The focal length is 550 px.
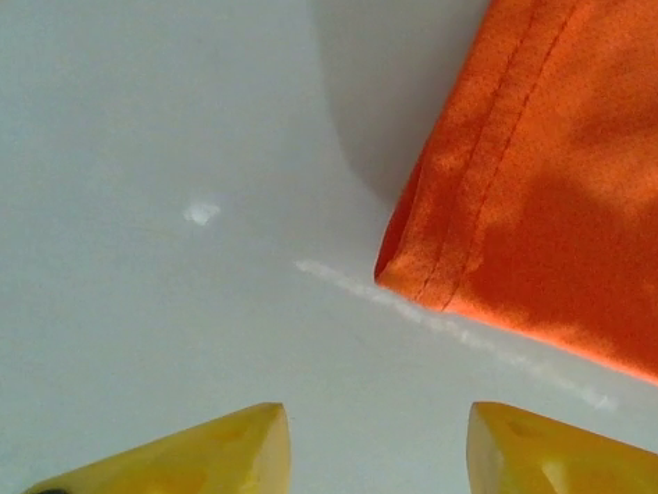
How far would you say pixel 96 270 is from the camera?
0.463 ft

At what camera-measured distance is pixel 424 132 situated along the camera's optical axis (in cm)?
11.8

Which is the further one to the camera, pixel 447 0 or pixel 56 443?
pixel 56 443

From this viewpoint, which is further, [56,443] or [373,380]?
[56,443]

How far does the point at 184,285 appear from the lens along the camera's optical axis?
14.0 cm

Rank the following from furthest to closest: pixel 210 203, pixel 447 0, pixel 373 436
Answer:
pixel 373 436 > pixel 210 203 > pixel 447 0

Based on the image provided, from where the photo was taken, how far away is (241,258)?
135 millimetres

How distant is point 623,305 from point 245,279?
89mm

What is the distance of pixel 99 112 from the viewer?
0.411 ft

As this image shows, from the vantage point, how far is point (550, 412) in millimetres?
142

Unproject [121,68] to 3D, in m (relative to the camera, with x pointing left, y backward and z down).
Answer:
(0.045, -0.121, -0.039)

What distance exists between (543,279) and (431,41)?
56 millimetres

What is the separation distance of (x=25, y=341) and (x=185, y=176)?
0.07 m

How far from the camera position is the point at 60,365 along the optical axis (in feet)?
0.51

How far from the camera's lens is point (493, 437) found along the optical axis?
0.08 m

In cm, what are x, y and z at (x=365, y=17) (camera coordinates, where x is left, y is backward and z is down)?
(-0.7, -11.1, -4.7)

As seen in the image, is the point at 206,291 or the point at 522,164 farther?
the point at 206,291

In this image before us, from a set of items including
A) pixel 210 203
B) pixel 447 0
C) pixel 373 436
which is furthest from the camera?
pixel 373 436

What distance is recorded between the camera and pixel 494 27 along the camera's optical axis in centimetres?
10.2

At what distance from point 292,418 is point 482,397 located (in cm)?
5.1

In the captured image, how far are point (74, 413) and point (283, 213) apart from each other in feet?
0.29

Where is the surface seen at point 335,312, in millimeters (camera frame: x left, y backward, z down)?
(-2, -138, 16)

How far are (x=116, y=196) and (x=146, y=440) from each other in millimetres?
73
